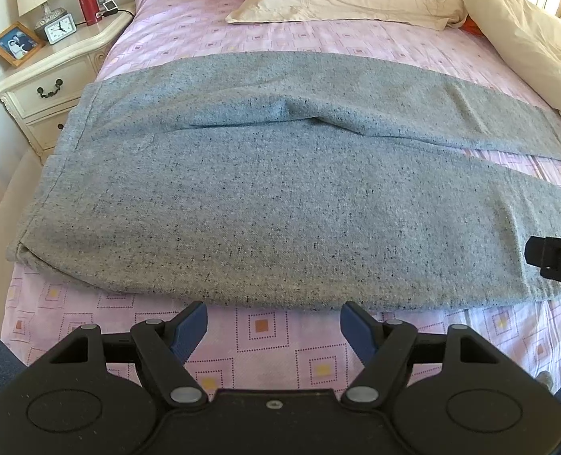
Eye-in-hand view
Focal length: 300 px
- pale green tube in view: Nope.
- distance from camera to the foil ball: Not in the image.
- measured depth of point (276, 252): 23.2cm.
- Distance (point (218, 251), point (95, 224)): 12.6cm.
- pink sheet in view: Yep.
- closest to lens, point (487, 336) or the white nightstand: Point (487, 336).
